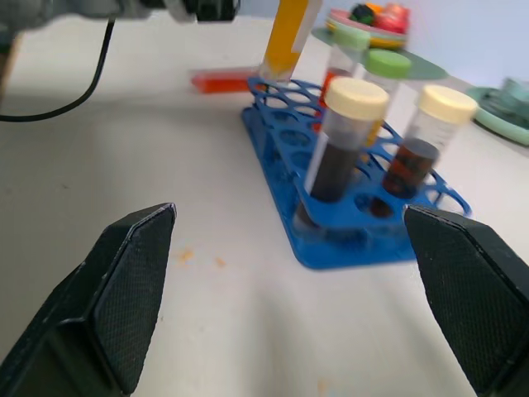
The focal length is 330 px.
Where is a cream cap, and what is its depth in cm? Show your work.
Location: (357, 99)
Opposite edges: (328, 90), (385, 109)
Size in pixels = √((385 - 328)² + (109 - 90)²) = 60 px
Actual size ≈ 3.2 cm
Distance = focal length · actual size / size in pixels = 330 · 3.2 / 60 = 17.6 cm
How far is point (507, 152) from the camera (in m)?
0.432
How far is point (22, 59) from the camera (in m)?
0.413
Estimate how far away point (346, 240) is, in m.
0.243
